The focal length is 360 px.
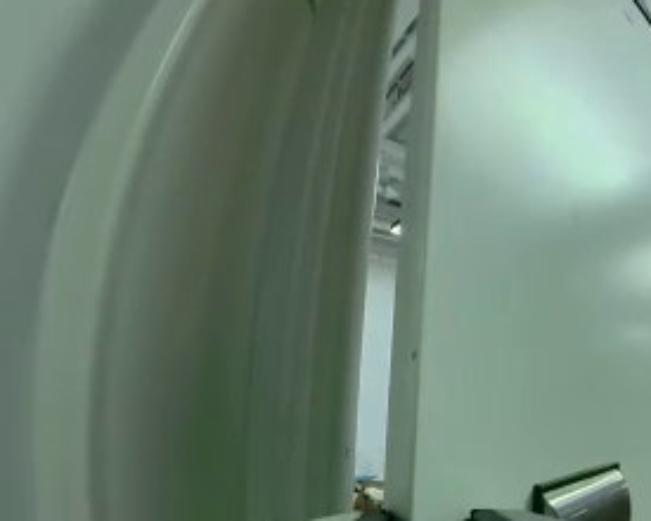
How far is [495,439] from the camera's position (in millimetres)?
101

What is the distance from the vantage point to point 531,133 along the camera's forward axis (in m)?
0.136

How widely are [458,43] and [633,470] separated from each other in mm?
218

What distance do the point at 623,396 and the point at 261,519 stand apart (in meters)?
0.177

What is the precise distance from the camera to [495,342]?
0.110 meters

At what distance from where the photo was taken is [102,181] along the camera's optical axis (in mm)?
141

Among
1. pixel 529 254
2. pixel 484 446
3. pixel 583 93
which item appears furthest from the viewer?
pixel 583 93

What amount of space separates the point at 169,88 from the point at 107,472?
0.157 m

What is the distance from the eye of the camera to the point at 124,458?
118 mm

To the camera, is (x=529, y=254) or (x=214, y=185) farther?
(x=214, y=185)

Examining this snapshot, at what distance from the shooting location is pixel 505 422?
0.103 metres

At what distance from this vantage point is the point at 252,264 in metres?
0.159

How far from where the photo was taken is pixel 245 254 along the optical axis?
15.9 cm

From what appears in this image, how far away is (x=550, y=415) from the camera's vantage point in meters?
0.108

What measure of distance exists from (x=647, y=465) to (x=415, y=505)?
0.148m

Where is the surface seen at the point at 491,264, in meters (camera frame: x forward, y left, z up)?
(0.116, -0.057, 0.000)

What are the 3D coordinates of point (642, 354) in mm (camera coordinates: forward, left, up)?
(130, -159, -41)

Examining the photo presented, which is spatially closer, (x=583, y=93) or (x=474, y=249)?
(x=474, y=249)

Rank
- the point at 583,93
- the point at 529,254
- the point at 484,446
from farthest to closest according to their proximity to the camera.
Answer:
the point at 583,93
the point at 529,254
the point at 484,446

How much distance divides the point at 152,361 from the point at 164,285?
29mm

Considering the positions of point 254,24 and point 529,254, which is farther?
point 254,24

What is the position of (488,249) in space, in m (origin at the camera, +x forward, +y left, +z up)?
(0.117, -0.056, 0.005)

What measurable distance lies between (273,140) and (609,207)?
0.166 m
